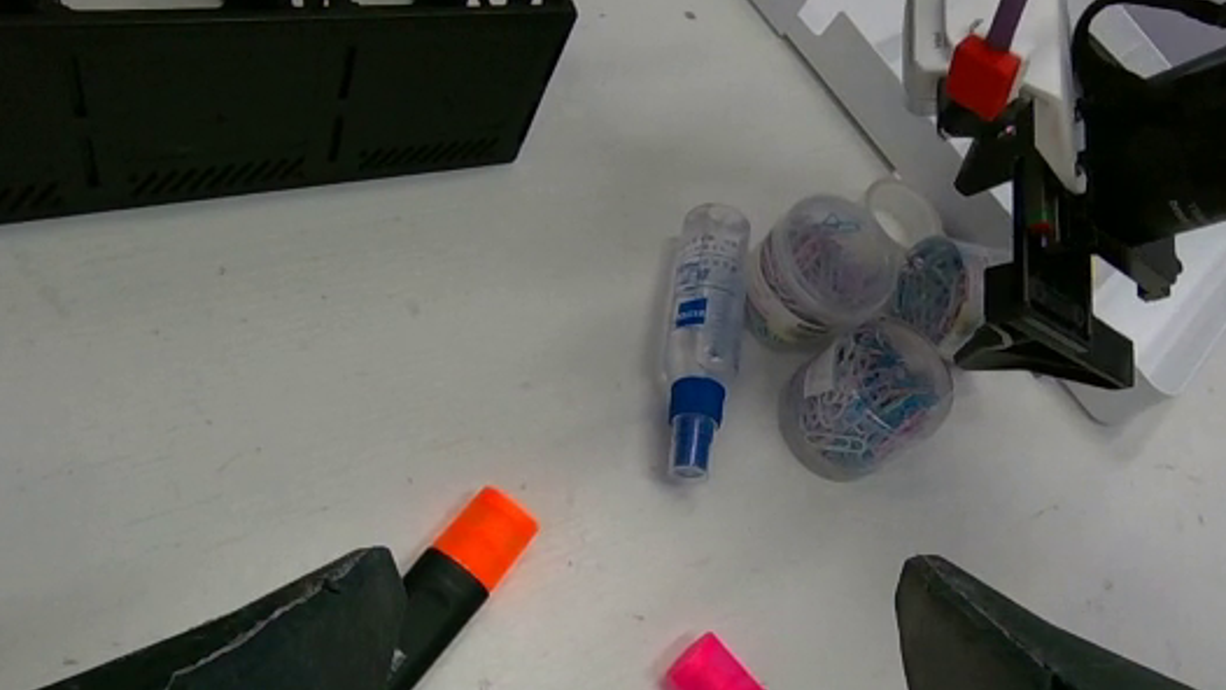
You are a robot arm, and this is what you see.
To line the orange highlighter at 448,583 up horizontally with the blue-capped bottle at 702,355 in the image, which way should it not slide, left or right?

Left

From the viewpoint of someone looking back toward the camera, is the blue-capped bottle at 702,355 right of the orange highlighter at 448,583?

No

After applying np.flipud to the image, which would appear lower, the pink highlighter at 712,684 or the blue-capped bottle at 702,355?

The blue-capped bottle

